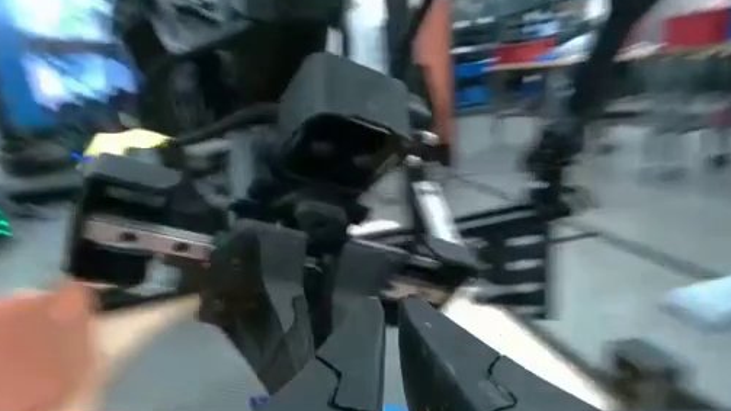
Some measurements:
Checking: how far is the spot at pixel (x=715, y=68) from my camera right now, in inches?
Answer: around 143.8 in
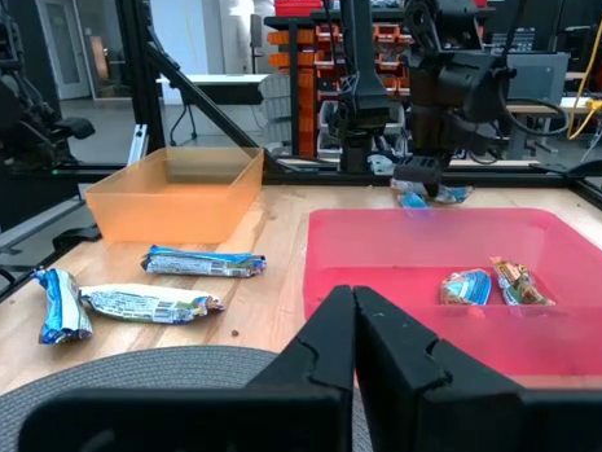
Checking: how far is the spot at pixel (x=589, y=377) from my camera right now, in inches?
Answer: around 11.9 in
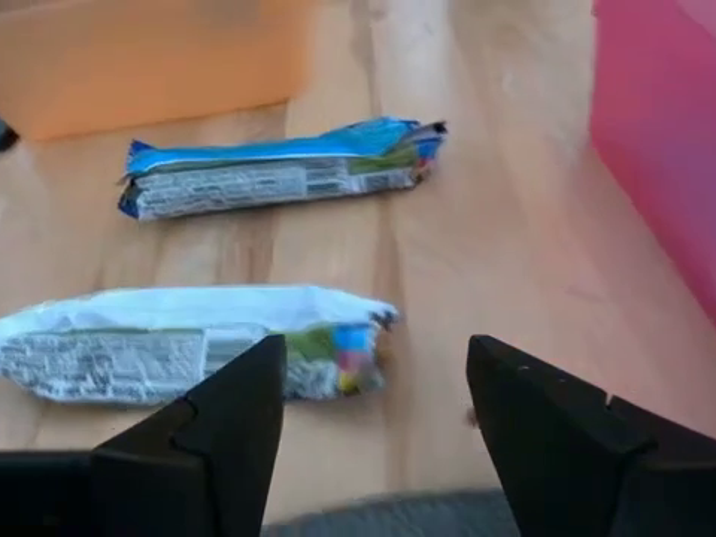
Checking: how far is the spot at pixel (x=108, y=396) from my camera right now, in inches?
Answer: around 5.5 in
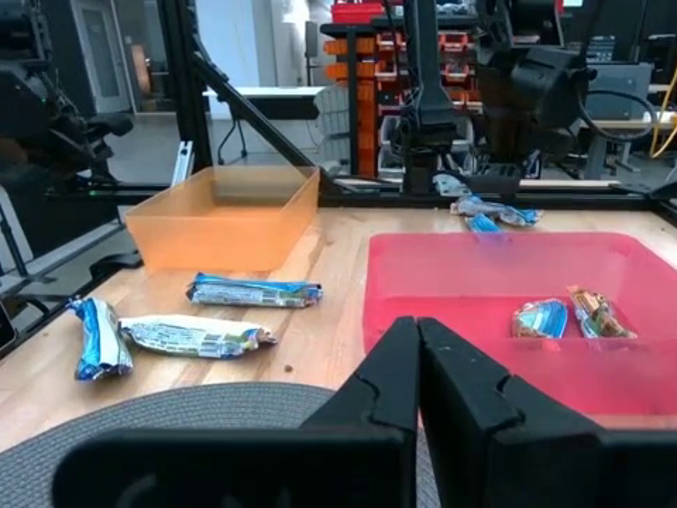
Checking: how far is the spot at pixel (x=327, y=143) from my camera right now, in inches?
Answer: around 111.7 in
